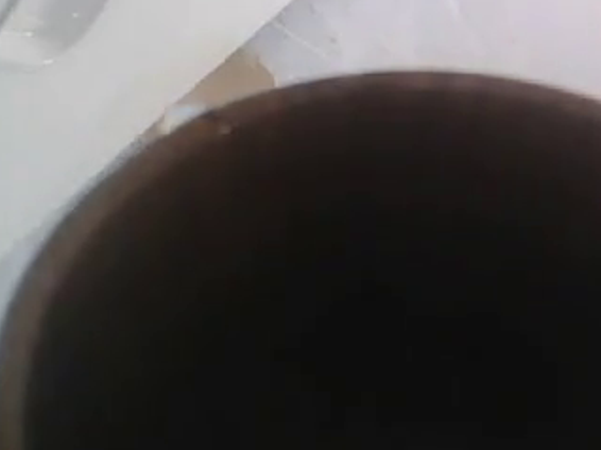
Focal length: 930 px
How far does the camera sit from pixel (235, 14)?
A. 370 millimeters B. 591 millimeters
B
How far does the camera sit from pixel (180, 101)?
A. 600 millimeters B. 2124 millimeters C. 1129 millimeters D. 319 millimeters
A
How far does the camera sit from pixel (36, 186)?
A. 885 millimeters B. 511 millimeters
B
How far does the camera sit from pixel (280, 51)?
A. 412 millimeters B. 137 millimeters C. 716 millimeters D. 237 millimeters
C
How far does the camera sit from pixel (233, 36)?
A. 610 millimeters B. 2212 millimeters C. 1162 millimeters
A
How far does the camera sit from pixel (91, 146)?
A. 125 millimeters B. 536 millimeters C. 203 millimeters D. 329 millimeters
B
